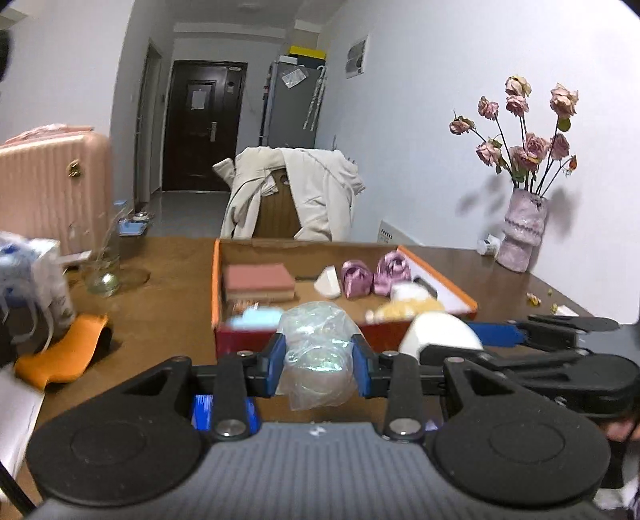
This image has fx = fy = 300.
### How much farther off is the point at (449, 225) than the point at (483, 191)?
194 millimetres.

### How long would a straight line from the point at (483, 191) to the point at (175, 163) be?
4398 millimetres.

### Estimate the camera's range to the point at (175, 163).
4051 millimetres.

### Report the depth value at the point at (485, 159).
677 millimetres.

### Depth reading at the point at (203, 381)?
91 millimetres.

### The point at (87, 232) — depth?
377 millimetres.

